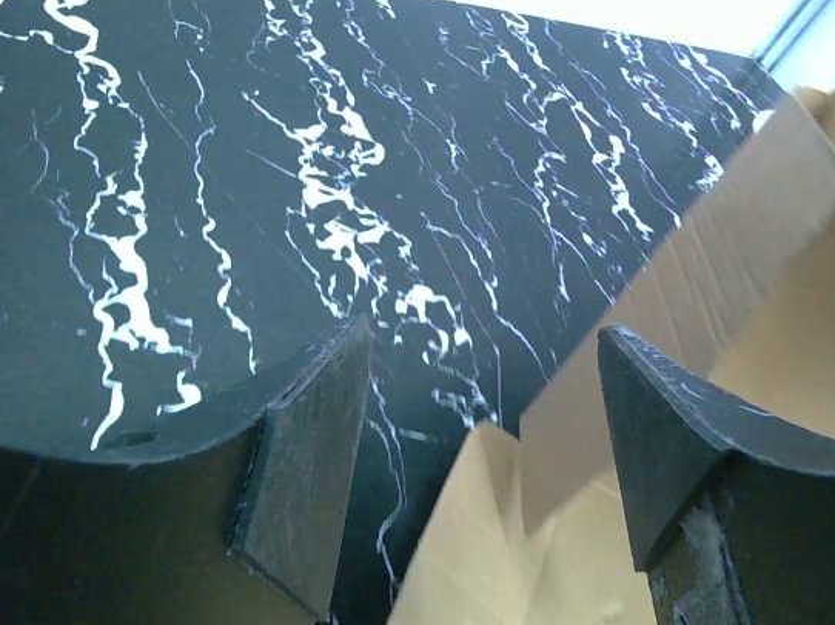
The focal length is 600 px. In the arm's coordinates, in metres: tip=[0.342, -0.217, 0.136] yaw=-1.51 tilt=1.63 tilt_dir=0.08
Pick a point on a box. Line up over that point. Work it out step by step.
Box: at (817, 287)
Spot straight below the gripper: (366, 519)
Offset right in the image ≈ 0.156 m
Offset up in the image ≈ 0.081 m
Image right, in the arm's axes = (cos(yaw), sin(yaw)) = (cos(-1.51), sin(-1.51)) = (0.061, -0.998)
Image up, in the arm's axes = (-sin(yaw), cos(yaw)) = (0.998, 0.061)
Move = offset right × image right + offset up × image up = 0.156 × (0.061, -0.998) + 0.081 × (0.998, 0.061) = (0.090, -0.151) m
Target = tip + move = (0.342, -0.217) + (0.090, -0.151) = (0.432, -0.368) m
Length of the move = √(0.090² + (-0.151)²) = 0.176 m
Lined up to begin with (within 0.02 m)? 0.176 ≥ 0.02, so no
